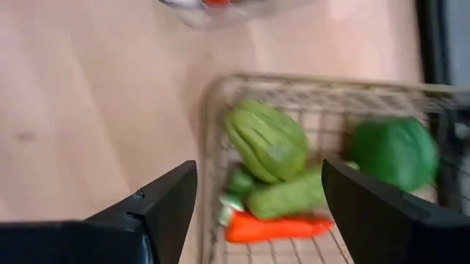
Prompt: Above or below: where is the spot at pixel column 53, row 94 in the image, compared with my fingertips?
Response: Above.

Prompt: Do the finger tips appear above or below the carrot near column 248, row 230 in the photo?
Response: Above.

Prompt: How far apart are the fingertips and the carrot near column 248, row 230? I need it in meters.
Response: Approximately 0.187m.

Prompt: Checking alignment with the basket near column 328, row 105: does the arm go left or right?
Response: Right.

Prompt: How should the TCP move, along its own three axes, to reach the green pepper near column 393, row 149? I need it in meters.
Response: 0.150m right, 0.045m down and 0.122m forward.

